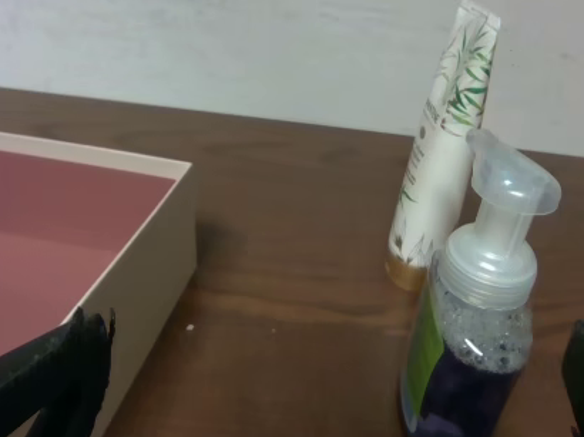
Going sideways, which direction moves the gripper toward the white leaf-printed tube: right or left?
Right
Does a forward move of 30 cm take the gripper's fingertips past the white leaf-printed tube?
Yes
